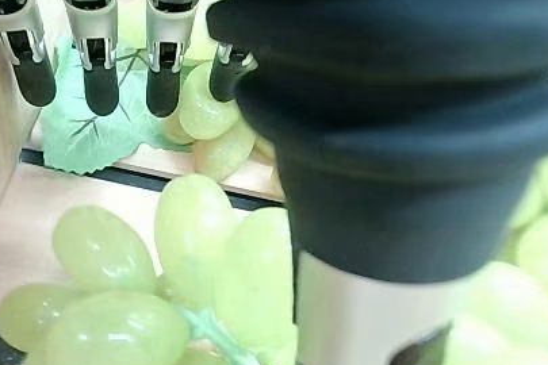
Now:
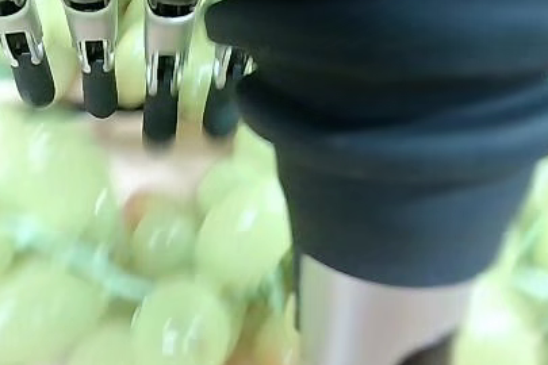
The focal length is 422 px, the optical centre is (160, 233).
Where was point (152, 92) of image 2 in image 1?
hidden
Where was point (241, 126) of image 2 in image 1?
hidden
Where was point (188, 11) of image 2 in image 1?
on the gripper
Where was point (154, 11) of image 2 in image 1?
on the gripper
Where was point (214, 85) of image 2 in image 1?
hidden
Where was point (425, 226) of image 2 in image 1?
on the gripper
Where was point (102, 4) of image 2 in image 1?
on the gripper
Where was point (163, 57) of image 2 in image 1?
on the gripper
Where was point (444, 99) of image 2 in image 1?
on the gripper
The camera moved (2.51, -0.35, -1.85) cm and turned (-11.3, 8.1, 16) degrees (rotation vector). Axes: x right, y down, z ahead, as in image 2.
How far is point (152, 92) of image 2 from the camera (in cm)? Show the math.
In image 1: hidden, so can't triangulate
Estimated depth ≈ 15.1 cm
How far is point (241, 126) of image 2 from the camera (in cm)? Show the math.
In image 1: hidden, so can't triangulate
Estimated depth ≈ 17.4 cm
